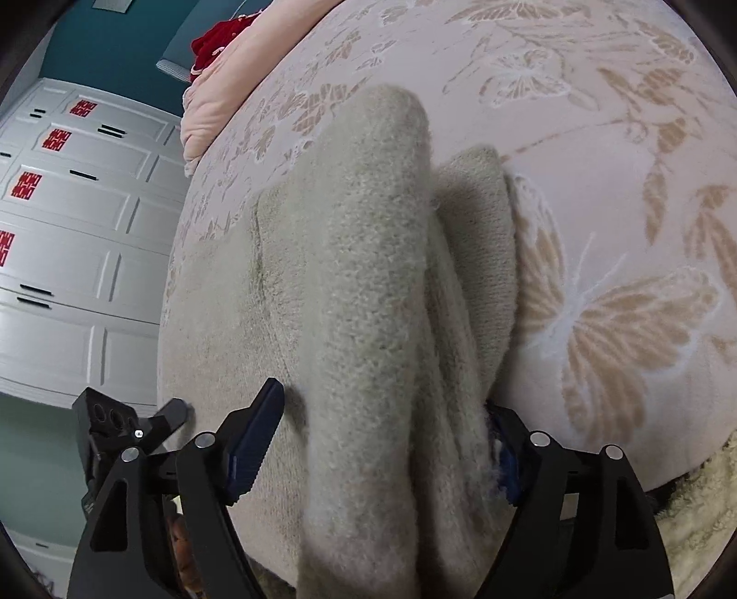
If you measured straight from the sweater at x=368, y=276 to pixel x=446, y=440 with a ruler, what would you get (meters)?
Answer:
0.06 m
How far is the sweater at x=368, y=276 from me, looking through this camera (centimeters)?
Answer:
8 cm
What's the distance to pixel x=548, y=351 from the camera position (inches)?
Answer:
4 in
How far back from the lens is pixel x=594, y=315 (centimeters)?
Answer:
9 cm
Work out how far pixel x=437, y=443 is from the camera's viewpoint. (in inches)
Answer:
3 in
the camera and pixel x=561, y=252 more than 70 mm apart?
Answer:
Yes
